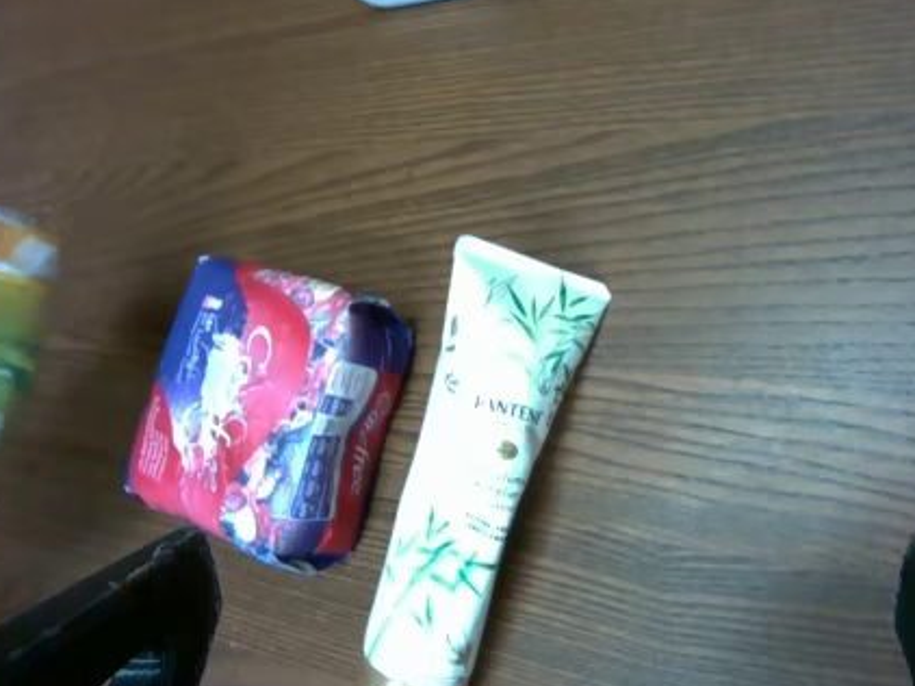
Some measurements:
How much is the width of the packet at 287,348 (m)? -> 0.117 meters
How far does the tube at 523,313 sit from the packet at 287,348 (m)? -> 0.114 meters
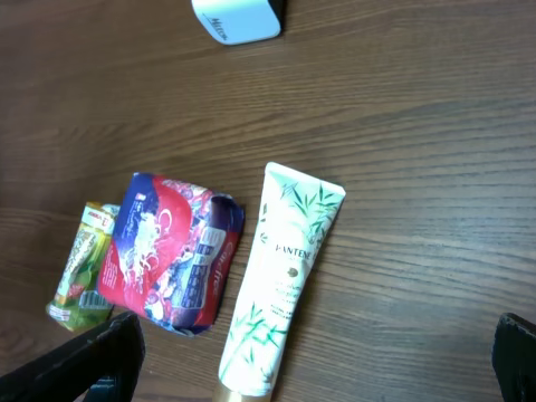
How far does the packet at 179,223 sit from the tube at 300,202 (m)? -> 0.107 meters
